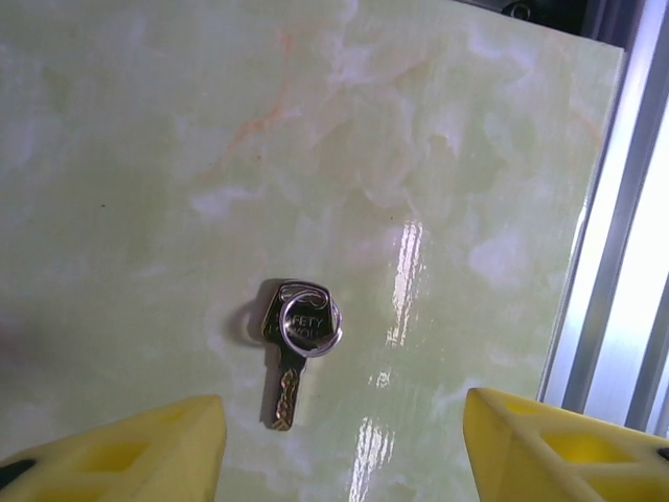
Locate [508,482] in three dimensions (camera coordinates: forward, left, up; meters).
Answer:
(0.071, -0.030, -0.041)

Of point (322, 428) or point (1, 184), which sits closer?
point (1, 184)

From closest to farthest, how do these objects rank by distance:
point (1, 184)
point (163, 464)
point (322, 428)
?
point (163, 464) → point (1, 184) → point (322, 428)

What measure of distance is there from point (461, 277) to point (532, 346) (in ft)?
0.132

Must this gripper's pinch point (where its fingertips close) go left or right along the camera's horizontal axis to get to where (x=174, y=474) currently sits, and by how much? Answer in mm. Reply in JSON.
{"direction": "left", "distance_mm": 29}

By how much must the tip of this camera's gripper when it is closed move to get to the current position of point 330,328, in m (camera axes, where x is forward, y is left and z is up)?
(0.042, 0.004, 0.011)

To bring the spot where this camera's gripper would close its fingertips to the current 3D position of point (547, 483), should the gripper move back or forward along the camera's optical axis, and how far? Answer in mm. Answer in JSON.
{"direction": "back", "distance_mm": 34}

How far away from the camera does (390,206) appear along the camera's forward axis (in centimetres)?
13.6

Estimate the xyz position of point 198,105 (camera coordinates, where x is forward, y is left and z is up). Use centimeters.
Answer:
(12.3, 4.2, 4.5)

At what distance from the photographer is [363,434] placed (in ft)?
0.479

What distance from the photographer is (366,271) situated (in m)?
0.138

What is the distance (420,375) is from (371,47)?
4.41 inches

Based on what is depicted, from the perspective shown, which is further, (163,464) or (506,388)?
(506,388)

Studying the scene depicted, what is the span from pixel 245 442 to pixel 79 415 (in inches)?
2.13

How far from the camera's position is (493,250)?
143 millimetres

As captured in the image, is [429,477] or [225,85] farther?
[429,477]

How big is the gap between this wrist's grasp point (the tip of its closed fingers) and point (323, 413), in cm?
5.4

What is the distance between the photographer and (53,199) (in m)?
0.121

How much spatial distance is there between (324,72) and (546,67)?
76 mm

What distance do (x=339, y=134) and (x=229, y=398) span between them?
95 millimetres

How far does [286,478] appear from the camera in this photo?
0.144 meters

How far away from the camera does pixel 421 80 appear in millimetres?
131

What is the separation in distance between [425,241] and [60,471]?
0.112 m

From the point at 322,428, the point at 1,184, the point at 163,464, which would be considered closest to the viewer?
the point at 163,464

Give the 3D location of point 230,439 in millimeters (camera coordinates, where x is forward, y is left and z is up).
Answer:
(139, 37, -65)

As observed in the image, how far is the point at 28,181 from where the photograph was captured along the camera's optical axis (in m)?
0.119

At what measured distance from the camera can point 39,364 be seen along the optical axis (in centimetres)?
12.7
